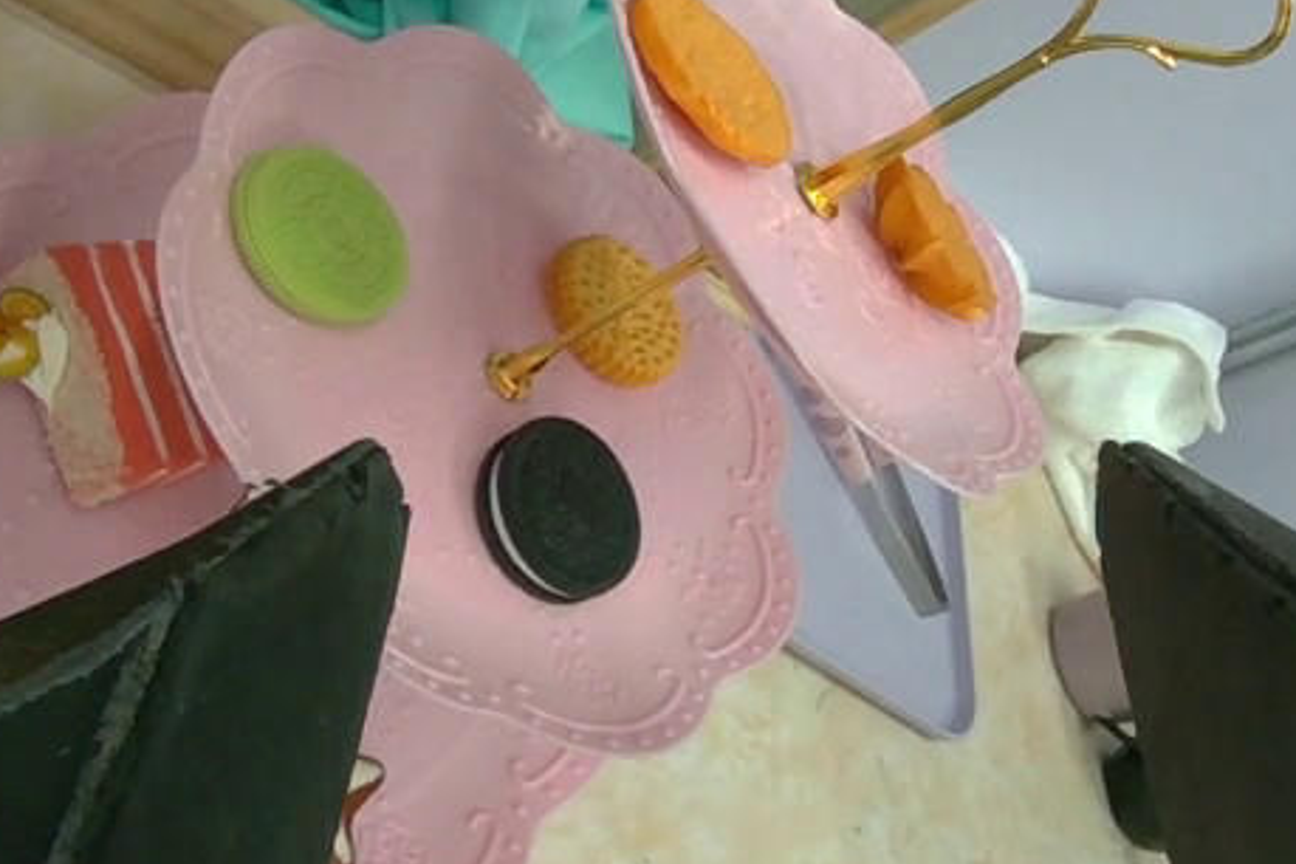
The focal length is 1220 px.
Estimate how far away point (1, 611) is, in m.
0.29
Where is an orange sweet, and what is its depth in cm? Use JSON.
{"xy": [712, 80], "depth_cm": 23.5}
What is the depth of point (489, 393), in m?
0.31
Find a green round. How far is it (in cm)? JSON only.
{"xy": [323, 238], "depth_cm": 27.8}
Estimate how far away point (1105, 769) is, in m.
0.77
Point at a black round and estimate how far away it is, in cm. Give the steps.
Location: (554, 478)
Edges: (518, 430), (600, 595)
Size in pixels = √((600 − 518)² + (595 − 430)²) = 184 px
True size ≈ 4.4 cm
Distance = focal length × true size / size in pixels = 1220 × 4.4 / 184 = 29.2 cm
